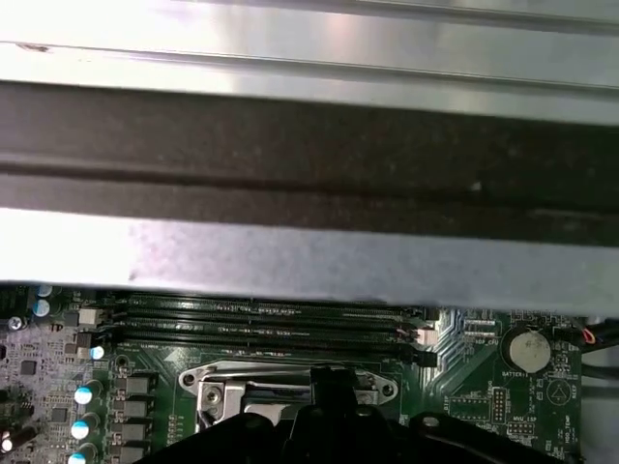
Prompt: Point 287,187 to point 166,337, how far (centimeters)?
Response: 16.6

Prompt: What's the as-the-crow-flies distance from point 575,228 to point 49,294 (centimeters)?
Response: 20.0

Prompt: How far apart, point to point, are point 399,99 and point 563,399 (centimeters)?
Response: 17.8

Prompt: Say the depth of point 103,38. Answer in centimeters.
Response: 21.4

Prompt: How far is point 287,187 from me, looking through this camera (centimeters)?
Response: 3.5

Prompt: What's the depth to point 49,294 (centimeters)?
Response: 17.3

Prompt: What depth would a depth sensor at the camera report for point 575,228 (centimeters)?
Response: 3.7

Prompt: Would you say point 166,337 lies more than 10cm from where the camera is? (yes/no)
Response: yes

